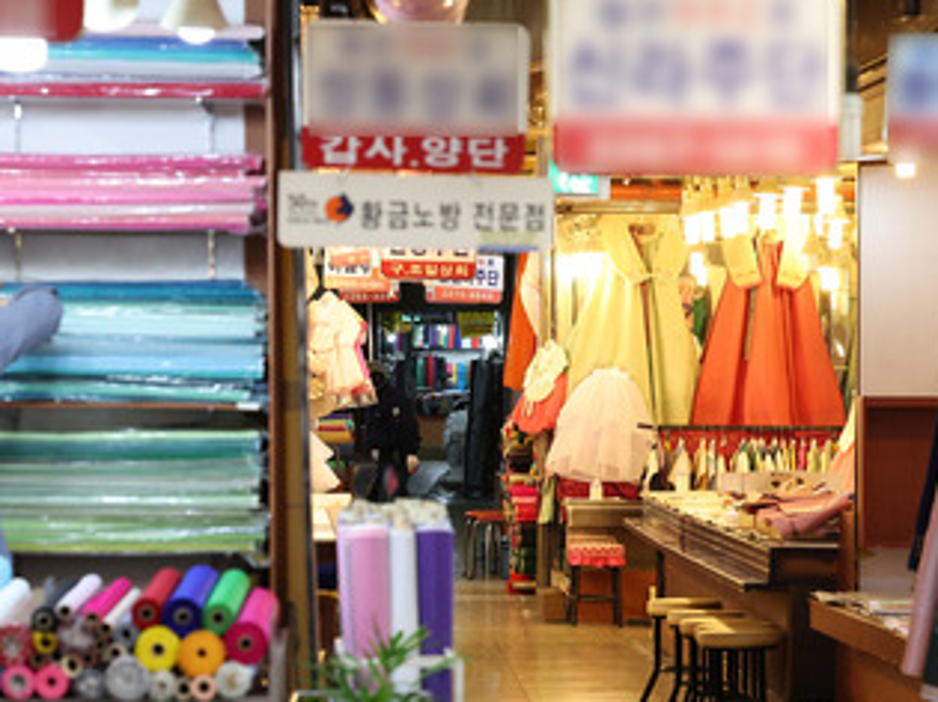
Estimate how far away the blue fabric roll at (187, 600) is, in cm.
432.8
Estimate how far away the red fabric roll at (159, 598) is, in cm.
432.4
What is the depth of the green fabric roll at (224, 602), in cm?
435.9
